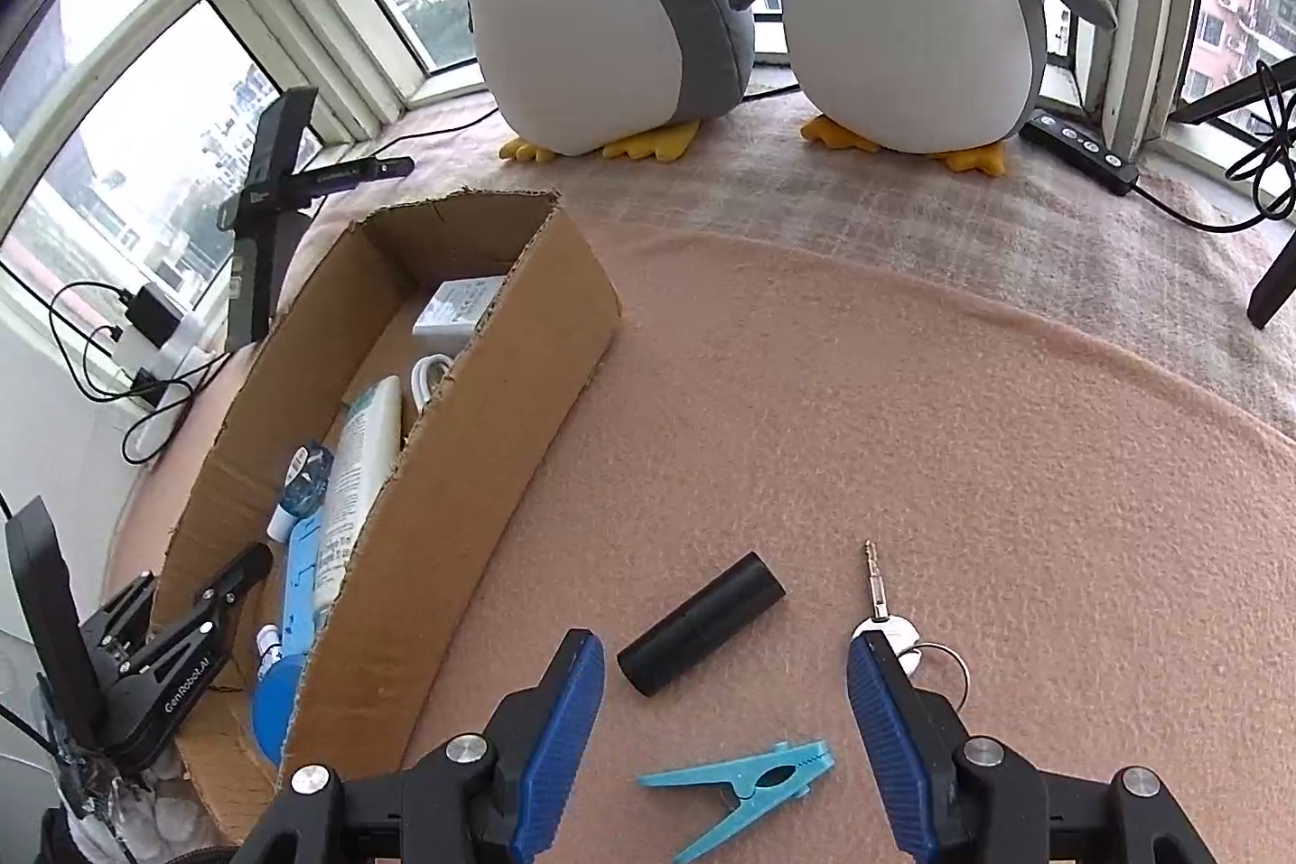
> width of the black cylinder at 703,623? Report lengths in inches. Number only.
0.7
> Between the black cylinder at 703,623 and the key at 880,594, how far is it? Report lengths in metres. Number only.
0.052
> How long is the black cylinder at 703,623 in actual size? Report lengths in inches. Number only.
2.1
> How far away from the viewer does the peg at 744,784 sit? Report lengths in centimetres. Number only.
13.7
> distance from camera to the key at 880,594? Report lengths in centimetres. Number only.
15.7
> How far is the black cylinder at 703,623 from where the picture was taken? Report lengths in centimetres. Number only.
15.6
